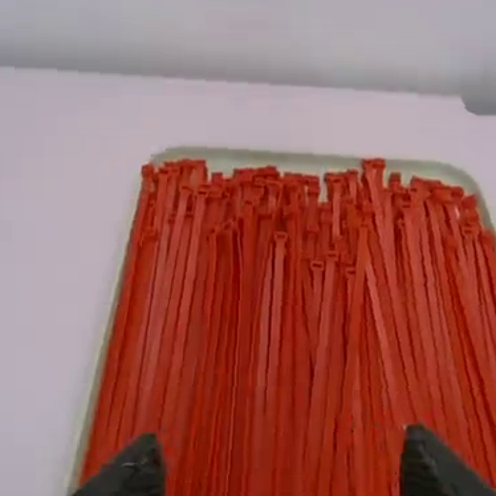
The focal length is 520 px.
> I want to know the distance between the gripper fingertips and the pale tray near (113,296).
245 millimeters
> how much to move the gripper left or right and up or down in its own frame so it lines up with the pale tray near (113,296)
103 millimeters to the left, 82 millimeters down
